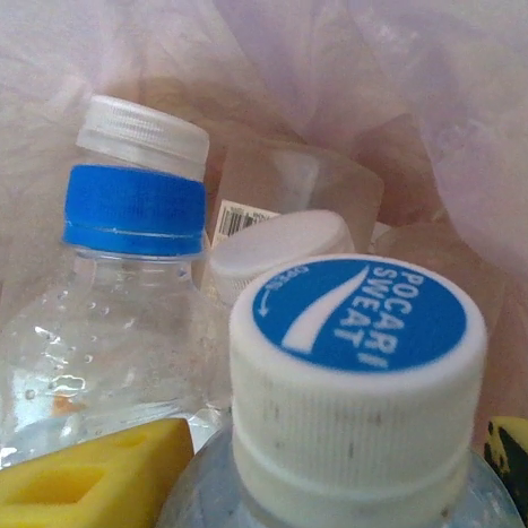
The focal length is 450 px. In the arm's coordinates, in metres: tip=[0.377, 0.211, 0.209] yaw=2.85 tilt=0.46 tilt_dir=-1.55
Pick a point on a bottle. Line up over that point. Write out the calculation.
Bottle: pixel (270, 178)
Going straight down, the gripper lands at: (336, 440)
Gap right in the picture ≈ -0.032 m
Gap up in the picture ≈ 0.068 m
Picture right, in the arm's axes = (cos(yaw), sin(yaw)) = (cos(2.85), sin(2.85)) = (-0.958, 0.287)
Picture up, in the arm's axes = (-sin(yaw), cos(yaw)) = (-0.287, -0.958)
Move = gap right × picture right + gap up × picture up = -0.032 × (-0.958, 0.287) + 0.068 × (-0.287, -0.958) = (0.011, -0.074) m
Goal = tip + move = (0.377, 0.211) + (0.011, -0.074) = (0.388, 0.137) m
Length of the move = √(0.011² + (-0.074)²) = 0.075 m
Lined up to begin with (within 0.02 m)? 0.075 ≥ 0.02, so no
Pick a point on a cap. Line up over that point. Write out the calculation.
Cap: pixel (149, 138)
Going straight down, the gripper lands at: (336, 440)
Gap right in the picture ≈ -0.063 m
Gap up in the picture ≈ 0.076 m
Picture right, in the arm's axes = (cos(yaw), sin(yaw)) = (cos(2.85), sin(2.85)) = (-0.958, 0.287)
Picture up, in the arm's axes = (-sin(yaw), cos(yaw)) = (-0.287, -0.958)
Move = gap right × picture right + gap up × picture up = -0.063 × (-0.958, 0.287) + 0.076 × (-0.287, -0.958) = (0.039, -0.091) m
Goal = tip + move = (0.377, 0.211) + (0.039, -0.091) = (0.416, 0.120) m
Length of the move = √(0.039² + (-0.091)²) = 0.099 m
Lined up to begin with (within 0.02 m)? 0.099 ≥ 0.02, so no
